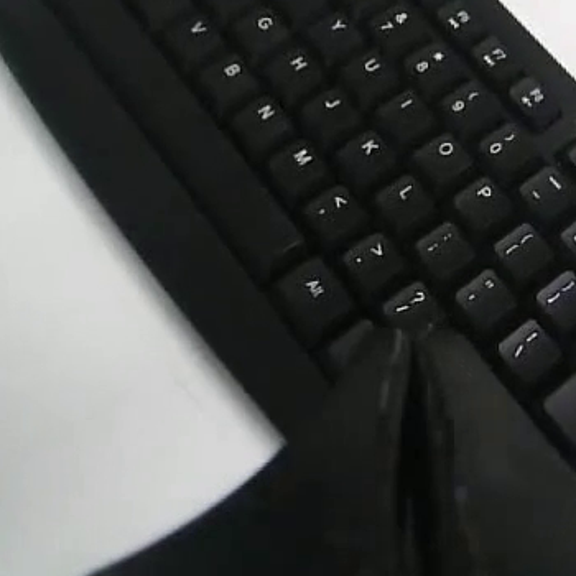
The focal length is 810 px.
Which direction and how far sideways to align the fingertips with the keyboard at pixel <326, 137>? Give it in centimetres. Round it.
left 2 cm
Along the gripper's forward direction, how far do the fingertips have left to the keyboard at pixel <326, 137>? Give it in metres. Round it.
0.14 m
